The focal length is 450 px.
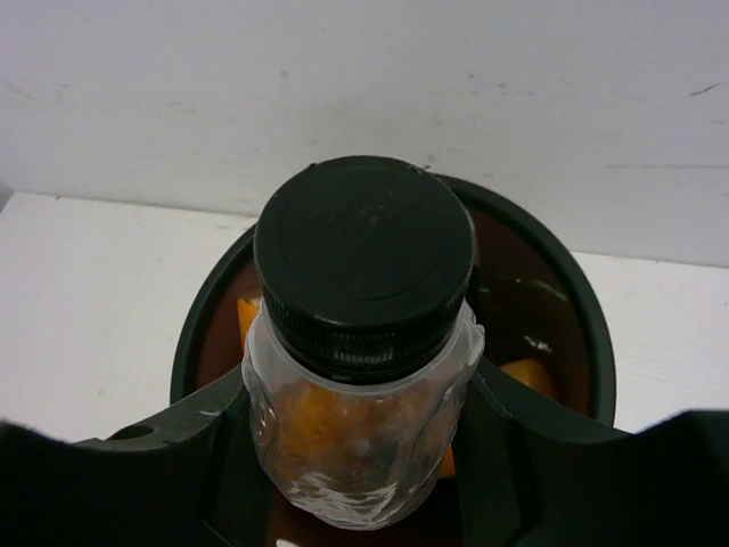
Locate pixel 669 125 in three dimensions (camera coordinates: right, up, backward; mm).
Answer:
(196, 99, -290)

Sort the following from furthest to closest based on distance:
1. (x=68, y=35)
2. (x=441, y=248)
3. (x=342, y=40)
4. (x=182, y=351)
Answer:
(x=68, y=35) > (x=342, y=40) > (x=182, y=351) > (x=441, y=248)

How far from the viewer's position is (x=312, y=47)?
1.000 ft

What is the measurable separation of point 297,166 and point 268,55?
0.414ft

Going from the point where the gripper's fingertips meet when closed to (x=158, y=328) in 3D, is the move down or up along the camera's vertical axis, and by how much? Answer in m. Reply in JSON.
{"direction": "down", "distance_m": 0.037}

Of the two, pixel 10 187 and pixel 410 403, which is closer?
pixel 410 403

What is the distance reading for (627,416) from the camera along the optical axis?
381 millimetres

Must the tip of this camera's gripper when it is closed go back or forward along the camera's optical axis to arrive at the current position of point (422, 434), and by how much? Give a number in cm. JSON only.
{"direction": "back", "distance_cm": 5.2}

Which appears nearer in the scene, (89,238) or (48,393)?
(48,393)

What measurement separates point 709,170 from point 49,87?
1.842 feet

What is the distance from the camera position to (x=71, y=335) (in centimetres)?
53.8

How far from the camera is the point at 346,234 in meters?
0.08

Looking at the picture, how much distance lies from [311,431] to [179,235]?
0.53 m

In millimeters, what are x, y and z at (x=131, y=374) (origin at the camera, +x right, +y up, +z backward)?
(-268, -110, -499)

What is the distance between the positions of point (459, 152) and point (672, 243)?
0.21 m

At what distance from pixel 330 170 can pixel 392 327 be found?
35 millimetres

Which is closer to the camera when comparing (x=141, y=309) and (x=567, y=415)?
(x=567, y=415)

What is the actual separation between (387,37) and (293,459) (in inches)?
10.57

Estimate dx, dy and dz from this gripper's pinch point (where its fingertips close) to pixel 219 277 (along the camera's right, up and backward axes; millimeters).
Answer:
(-74, 23, -76)

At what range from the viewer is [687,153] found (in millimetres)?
306

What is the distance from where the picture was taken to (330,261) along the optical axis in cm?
7.4

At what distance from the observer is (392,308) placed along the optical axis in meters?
0.07

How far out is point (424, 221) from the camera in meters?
0.08

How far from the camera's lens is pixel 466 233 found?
0.08 m

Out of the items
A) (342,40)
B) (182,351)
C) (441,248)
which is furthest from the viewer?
(342,40)

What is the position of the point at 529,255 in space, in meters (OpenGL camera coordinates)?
(0.075, 0.010, -0.211)

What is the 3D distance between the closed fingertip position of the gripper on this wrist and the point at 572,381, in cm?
10.5
